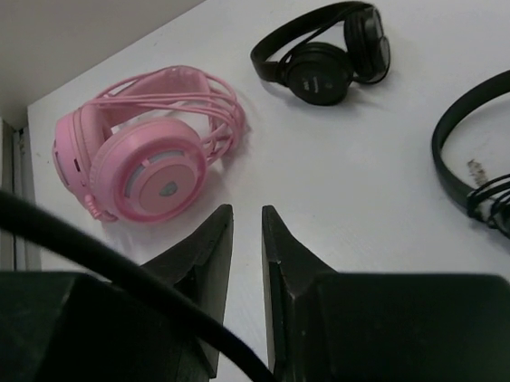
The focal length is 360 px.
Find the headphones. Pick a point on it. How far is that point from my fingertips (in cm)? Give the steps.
Where the fingertips would meet: pixel (245, 213), depth ≈ 14.9 cm
Headphones: pixel (317, 70), depth ≈ 34.7 cm
Forward = object depth - fingertip depth = 34.7 - 14.9 = 19.8 cm
Right of the fingertips ≈ 6.2 cm
Down from the fingertips ≈ -11.4 cm
Distance = √(forward² + right² + down²) = √(19.8² + 6.2² + (-11.4)²) = 23.7 cm
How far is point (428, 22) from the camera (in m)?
0.42
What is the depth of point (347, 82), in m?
0.35
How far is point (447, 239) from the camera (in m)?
0.26
